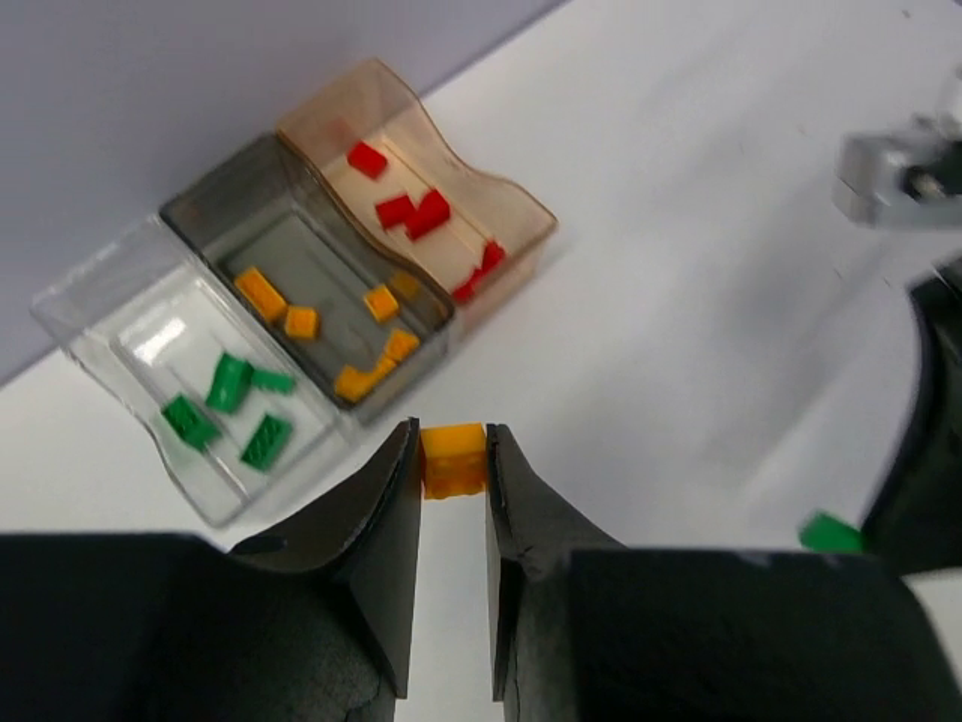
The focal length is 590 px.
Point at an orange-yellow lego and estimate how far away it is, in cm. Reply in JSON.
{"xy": [453, 459], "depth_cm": 11.4}
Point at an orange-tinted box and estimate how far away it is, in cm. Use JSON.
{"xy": [511, 203], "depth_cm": 35.4}
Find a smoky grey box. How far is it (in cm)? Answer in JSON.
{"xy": [227, 188], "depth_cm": 34.7}
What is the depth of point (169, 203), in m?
0.323
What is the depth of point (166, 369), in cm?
36.2
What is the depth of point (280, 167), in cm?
36.2
